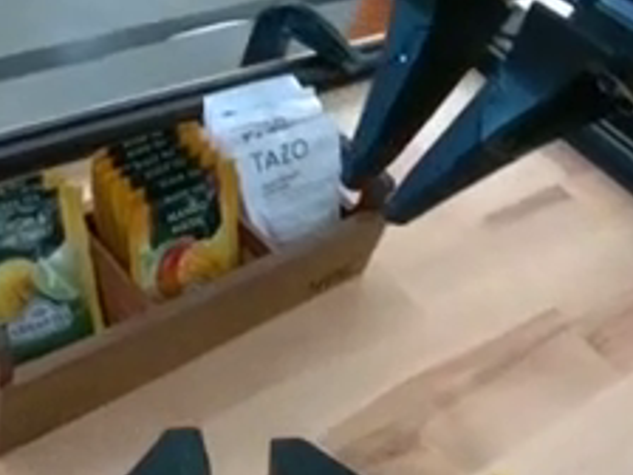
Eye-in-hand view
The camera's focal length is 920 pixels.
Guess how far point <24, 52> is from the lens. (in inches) Its depth is about 79.5 in.
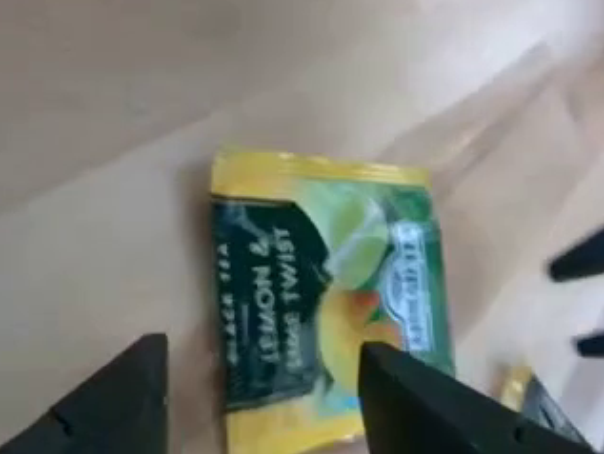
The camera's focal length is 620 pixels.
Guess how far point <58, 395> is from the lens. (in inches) Its depth is about 3.7 in.
